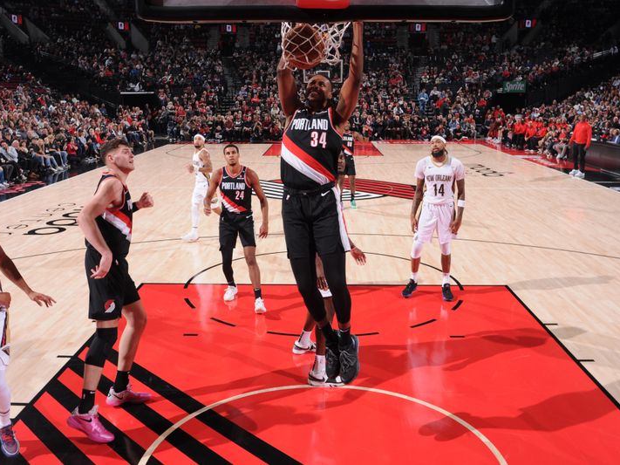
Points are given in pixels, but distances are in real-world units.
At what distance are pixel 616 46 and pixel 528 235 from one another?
2403 centimetres

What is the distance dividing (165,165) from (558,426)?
1662 centimetres

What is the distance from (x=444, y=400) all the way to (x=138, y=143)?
75.4ft

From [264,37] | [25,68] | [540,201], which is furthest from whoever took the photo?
[264,37]

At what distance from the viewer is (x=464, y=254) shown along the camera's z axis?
8.90 metres

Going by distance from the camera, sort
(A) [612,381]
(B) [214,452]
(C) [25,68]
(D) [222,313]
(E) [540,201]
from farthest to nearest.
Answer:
(C) [25,68]
(E) [540,201]
(D) [222,313]
(A) [612,381]
(B) [214,452]

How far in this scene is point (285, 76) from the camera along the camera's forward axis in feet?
13.1

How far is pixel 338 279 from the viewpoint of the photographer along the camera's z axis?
3988 mm

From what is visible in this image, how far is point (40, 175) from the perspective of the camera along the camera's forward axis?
16.3 metres

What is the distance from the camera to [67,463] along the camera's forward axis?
3.78 metres

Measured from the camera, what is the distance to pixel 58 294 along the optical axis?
7095 mm

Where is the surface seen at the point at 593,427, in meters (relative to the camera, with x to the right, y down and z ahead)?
(2.00, 1.38, 4.22)

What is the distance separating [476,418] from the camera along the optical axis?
170 inches

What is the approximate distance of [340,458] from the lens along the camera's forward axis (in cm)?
381

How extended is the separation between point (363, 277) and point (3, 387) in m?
4.77

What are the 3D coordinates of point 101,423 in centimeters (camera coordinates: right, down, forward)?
(-148, 135, 419)

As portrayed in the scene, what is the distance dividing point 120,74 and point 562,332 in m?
29.2

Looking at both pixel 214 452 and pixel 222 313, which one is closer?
pixel 214 452

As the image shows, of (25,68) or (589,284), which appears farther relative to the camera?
(25,68)

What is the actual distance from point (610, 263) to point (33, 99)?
23.2 m

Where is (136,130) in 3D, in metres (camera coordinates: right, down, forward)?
(-7.44, -4.37, 25.37)

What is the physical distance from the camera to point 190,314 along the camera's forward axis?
6.37 m

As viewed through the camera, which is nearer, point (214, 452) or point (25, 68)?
point (214, 452)
